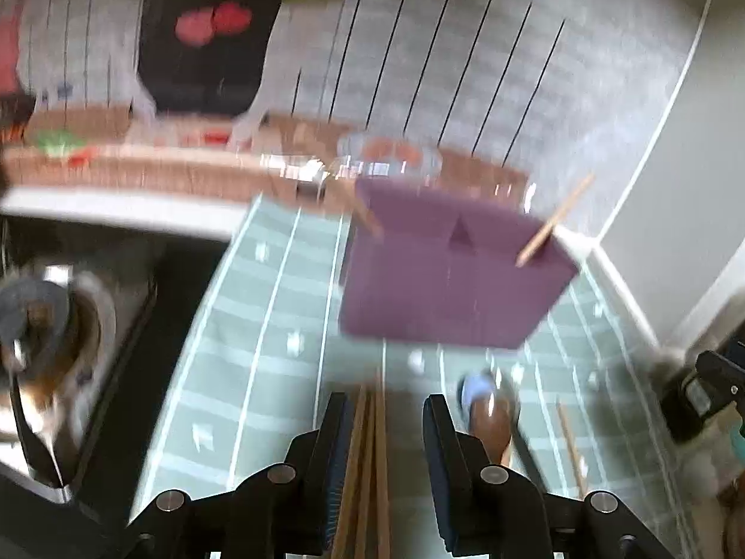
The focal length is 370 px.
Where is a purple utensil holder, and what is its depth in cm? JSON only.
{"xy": [441, 276], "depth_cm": 26.3}
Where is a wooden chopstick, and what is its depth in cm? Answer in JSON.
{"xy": [368, 439], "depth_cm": 24.6}
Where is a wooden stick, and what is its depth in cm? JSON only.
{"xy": [567, 203], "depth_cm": 32.0}
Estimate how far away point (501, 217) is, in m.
0.32
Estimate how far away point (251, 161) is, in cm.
37.8
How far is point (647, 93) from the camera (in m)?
0.31
